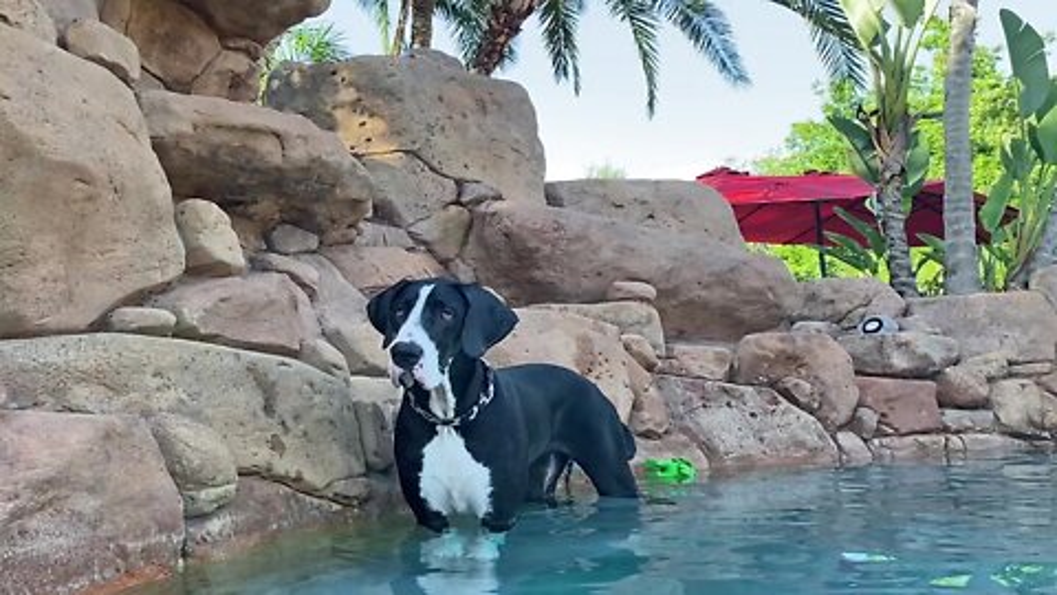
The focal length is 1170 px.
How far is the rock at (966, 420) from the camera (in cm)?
842.2
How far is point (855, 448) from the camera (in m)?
7.770
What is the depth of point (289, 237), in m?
6.582
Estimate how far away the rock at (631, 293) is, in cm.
787.7
